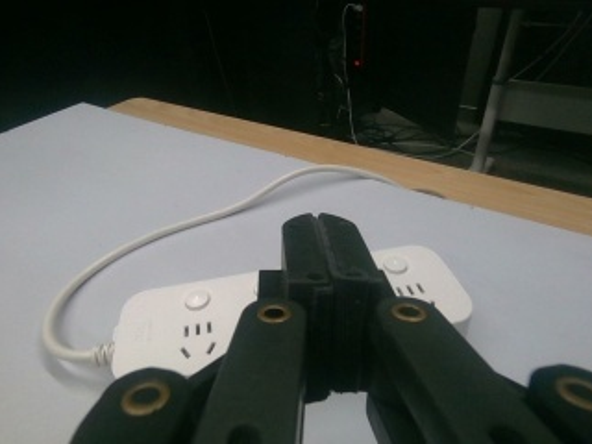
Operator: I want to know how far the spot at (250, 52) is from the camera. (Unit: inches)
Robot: 59.2
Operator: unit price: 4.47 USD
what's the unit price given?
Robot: 4.47 USD
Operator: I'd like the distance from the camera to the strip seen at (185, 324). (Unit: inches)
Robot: 8.8
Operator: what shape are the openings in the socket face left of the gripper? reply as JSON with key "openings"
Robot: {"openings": "narrow slots"}
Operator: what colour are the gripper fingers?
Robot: The gripper fingers are black.
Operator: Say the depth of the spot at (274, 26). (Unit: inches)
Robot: 57.5
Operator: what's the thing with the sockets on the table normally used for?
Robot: powering several electrical devices
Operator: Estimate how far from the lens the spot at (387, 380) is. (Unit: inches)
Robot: 2.8
